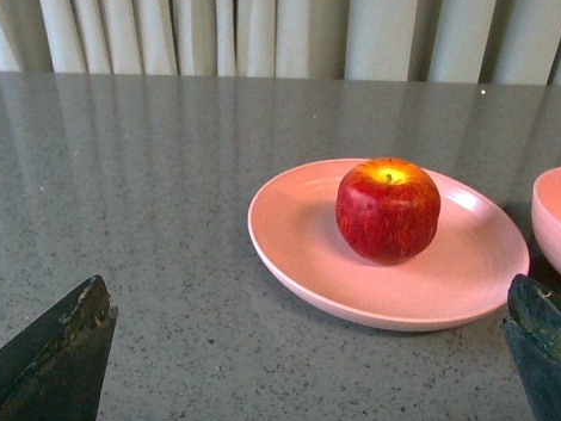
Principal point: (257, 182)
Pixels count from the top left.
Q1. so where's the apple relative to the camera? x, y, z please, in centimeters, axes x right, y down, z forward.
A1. (8.4, 1.1, 30.3)

